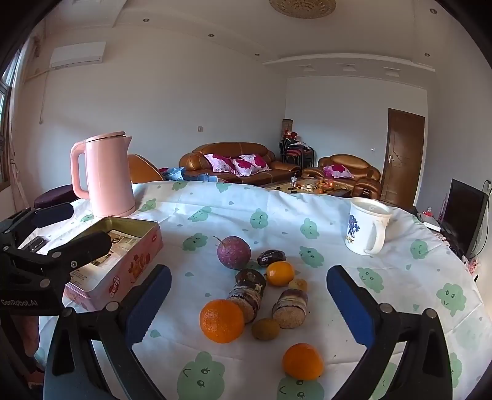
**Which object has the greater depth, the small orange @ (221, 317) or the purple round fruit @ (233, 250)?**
the purple round fruit

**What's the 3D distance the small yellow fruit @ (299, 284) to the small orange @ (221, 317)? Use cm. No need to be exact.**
12 cm

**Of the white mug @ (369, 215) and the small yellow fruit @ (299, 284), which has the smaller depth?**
the small yellow fruit

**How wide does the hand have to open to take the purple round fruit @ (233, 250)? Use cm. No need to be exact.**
5 cm

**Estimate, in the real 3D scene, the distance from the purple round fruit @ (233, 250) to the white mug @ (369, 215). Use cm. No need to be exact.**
25 cm

